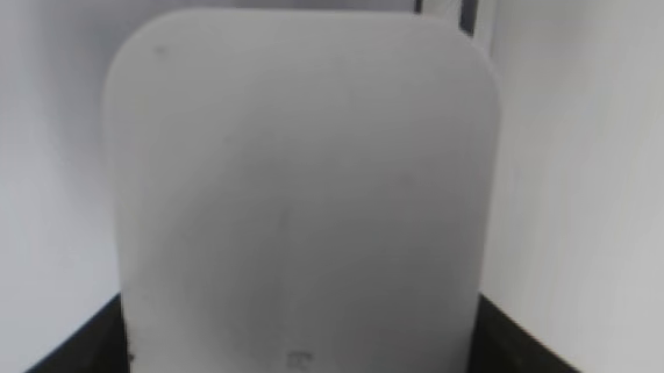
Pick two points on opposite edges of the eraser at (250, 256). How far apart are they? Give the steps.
Real span ≈ 6.1 cm
Edge pixels: (119, 256), (482, 256)
Span in pixels = 482 − 119 = 363 px
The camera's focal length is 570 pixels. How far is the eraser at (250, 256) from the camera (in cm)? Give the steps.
Depth = focal length × real span / span in pixels = 570 × 6.1 / 363 = 9.6 cm
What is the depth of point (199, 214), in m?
0.09
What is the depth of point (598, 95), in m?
0.15
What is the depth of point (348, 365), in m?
0.10
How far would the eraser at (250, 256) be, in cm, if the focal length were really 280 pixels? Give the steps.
Depth = focal length × real span / span in pixels = 280 × 6.1 / 363 = 4.7 cm
